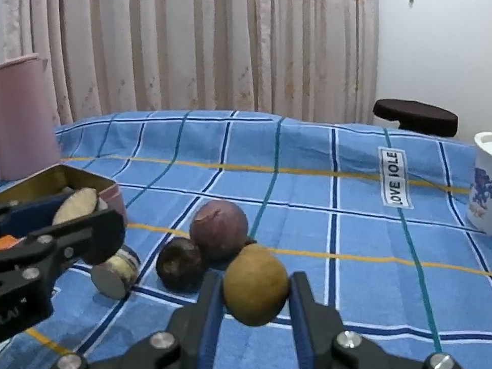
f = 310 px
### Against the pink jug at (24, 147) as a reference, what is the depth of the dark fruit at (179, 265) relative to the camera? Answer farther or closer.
closer

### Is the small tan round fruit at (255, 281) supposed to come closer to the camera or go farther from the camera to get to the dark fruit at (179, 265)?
farther

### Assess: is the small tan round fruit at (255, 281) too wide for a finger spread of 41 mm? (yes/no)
no

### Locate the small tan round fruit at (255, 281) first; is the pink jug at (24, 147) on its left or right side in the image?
left

